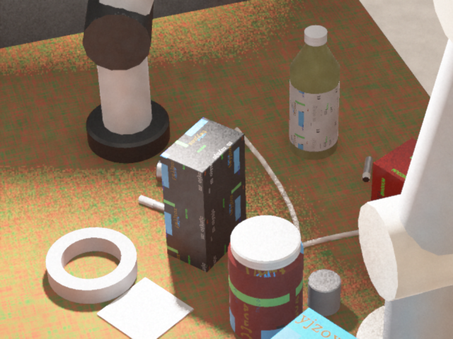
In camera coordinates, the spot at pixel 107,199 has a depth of 181 centimetres.
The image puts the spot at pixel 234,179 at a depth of 167 centimetres.
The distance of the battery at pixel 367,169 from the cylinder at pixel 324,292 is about 28 centimetres.
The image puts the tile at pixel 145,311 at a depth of 165 centimetres.
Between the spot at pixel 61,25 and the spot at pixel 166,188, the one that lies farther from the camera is the spot at pixel 61,25.
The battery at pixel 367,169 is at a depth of 183 centimetres.
